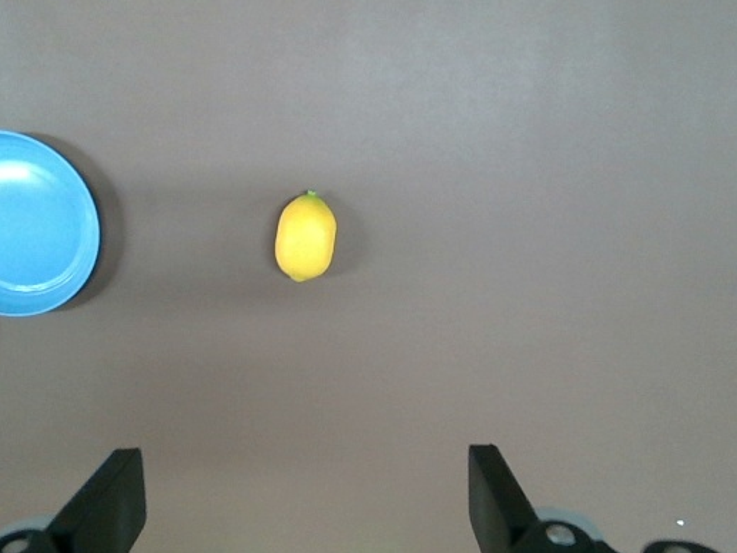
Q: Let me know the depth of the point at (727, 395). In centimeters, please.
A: Roughly 66.6 cm.
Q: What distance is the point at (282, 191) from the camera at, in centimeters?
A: Roughly 58.9 cm from the viewpoint.
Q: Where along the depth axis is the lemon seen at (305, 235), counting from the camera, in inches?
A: Its depth is about 21.0 in.
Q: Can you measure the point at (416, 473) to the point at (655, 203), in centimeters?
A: About 41.3 cm, straight-line.
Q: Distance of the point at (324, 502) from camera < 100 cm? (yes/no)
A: Yes
